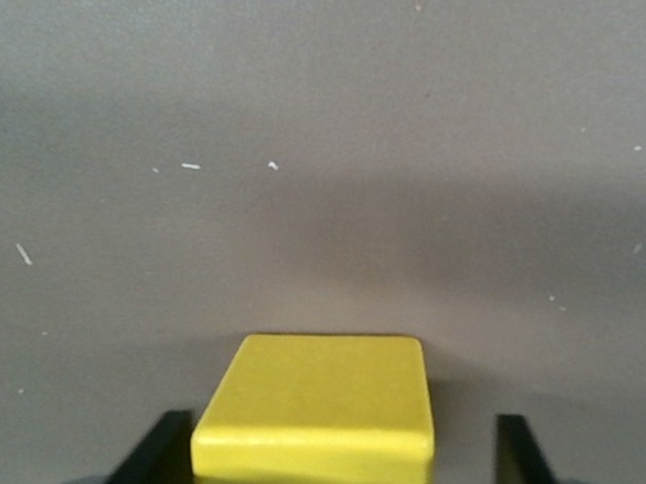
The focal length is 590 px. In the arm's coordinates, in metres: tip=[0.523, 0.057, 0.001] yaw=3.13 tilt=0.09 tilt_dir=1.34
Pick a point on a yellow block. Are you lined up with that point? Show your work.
Yellow block: pixel (313, 440)
Where the gripper would land: (350, 435)
Error right in the image ≈ -0.004 m
Error up in the image ≈ 0.023 m
Image right, in the arm's axes = (cos(yaw), sin(yaw)) = (cos(3.13), sin(3.13)) = (-1.000, 0.012)
Image up, in the arm's axes = (-sin(yaw), cos(yaw)) = (-0.012, -1.000)
Move = error right × image right + error up × image up = -0.004 × (-1.000, 0.012) + 0.023 × (-0.012, -1.000) = (0.004, -0.023) m
Goal = tip + move = (0.523, 0.057) + (0.004, -0.023) = (0.527, 0.034) m
Distance to move = √(0.004² + (-0.023)²) = 0.023 m
Lined up (within 0.02 m)? 0.023 ≥ 0.02, so no
